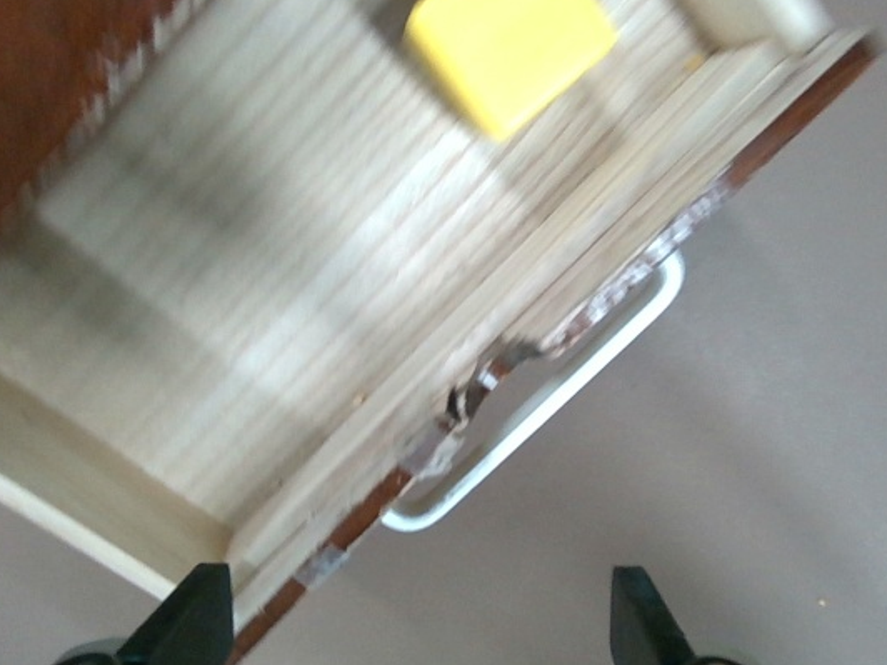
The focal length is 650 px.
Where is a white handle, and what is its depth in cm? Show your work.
Location: (429, 510)
Edge pixels: (396, 530), (684, 272)
Size in pixels = sqrt((684 - 396)^2 + (530 - 272)^2) = 387 px
Physical size ≈ 16.0 cm
Distance from the camera = focal length * physical size / size in pixels = 650 * 16.0 / 387 = 26.9 cm
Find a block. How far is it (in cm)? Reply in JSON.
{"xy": [511, 27], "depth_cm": 20.3}
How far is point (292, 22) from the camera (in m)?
0.24
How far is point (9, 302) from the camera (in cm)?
25.8
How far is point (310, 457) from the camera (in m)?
0.29
